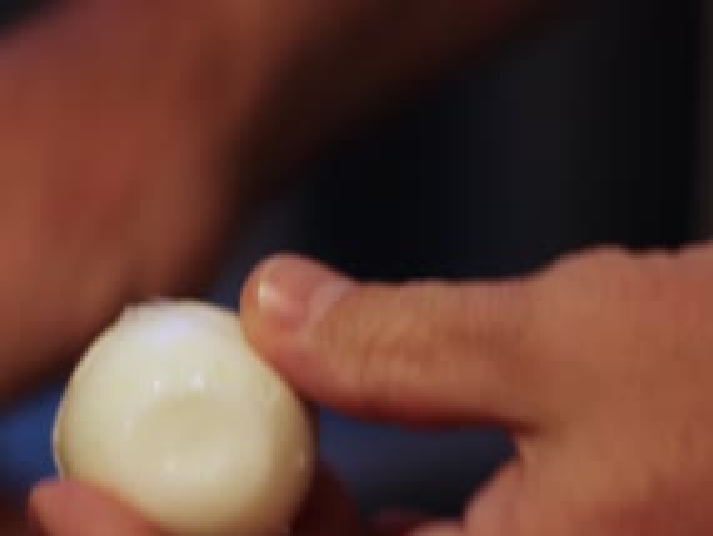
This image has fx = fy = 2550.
Question: What depth does the camera see the peeled hard boiled egg seen at <188, 429> at? Use millimetres. Reply in plain English.
Answer: 404 mm from the camera.

Question: Determine the physical width of the peeled hard boiled egg seen at <188, 429>. Use millimetres. Reply in plain English.
Answer: Maybe 42 mm.

